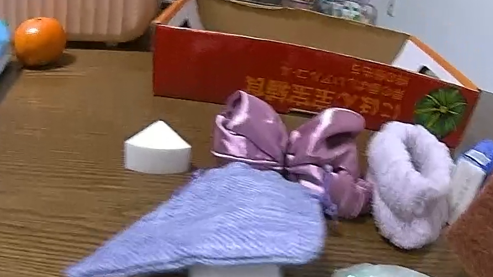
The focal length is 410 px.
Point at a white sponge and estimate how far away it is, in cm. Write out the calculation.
Position in the image: (157, 149)
Opposite edges: (124, 147), (190, 147)
Apparent span = 190 - 124 = 66 px
Actual span ≈ 4.5 cm
Depth = focal length × actual span / apparent span = 410 × 4.5 / 66 = 28.0 cm
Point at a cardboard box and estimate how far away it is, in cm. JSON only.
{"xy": [310, 62], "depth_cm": 35.7}
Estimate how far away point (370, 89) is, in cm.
37.2
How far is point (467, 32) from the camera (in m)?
1.166
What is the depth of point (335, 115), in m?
0.262
